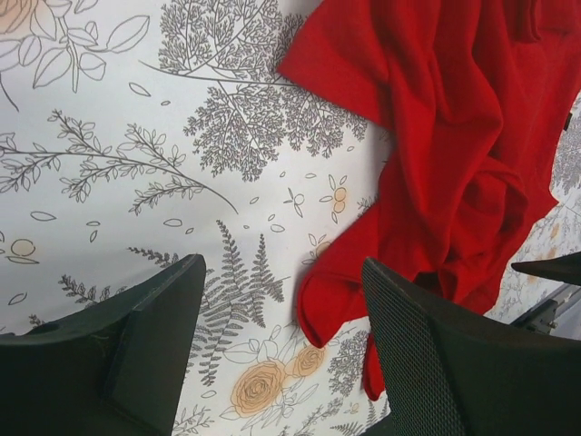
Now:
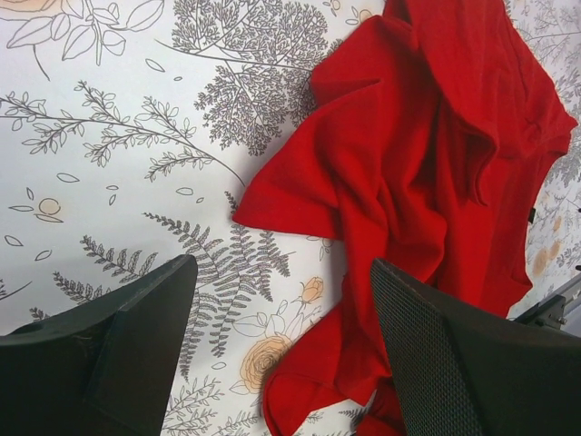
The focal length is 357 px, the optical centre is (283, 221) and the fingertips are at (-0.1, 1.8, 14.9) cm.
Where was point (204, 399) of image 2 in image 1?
[193, 427]
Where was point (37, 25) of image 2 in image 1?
[2, 50]
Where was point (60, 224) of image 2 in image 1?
[35, 266]
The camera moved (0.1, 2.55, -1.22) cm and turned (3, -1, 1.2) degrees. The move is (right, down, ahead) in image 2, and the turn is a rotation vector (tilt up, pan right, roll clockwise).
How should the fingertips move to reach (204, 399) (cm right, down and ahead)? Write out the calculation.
In image 1: (193, 427)
Lens distortion: small
With the camera's turn undone = (193, 427) rotated by (-3, 1, -1.2) degrees = (201, 454)
Disparity in y = 454 - 399 = 55 px
Pixels from centre = 454 - 221 = 233 px
Depth = (focal length * move down - pixels from centre * move ahead) / disparity = (357 * 2.55 - 233 * (-1.22)) / 55 = (910.35 - (-284.26)) / 55 = 1194.61 / 55 = 21.7 cm
Right of the camera = (x - centre x) * depth / focal length = (204 - 283) * 21.7 / 357 = -4.8 cm
Down from the camera = (y - centre y) * depth / focal length = (399 - 221) * 21.7 / 357 = 10.8 cm
Offset = (right, down, depth) - fingertips = (-4.8, 10.8, 21.7) - (-0.1, 1.8, 14.9) = (-4.7, 9.0, 6.8) cm
Between the fingers? no
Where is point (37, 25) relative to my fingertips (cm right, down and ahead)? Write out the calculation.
In image 1: (2, 50)
Lens distortion: small
With the camera's turn undone = (2, 50) rotated by (-3, 1, -1.2) degrees = (15, 80)
Disparity in y = 80 - 25 = 55 px
Pixels from centre = 80 - 221 = -141 px
Depth = (focal length * move down - pixels from centre * move ahead) / disparity = (357 * 2.55 - (-141) * (-1.22)) / 55 = (910.35 - 172.02) / 55 = 738.33 / 55 = 13.4 cm
Right of the camera ~ -9.4 cm
Down from the camera ~ -7.4 cm
Offset = (right, down, depth) - fingertips = (-9.4, -7.4, 13.4) - (-0.1, 1.8, 14.9) = (-9.3, -9.2, -1.5) cm
Between the fingers? no
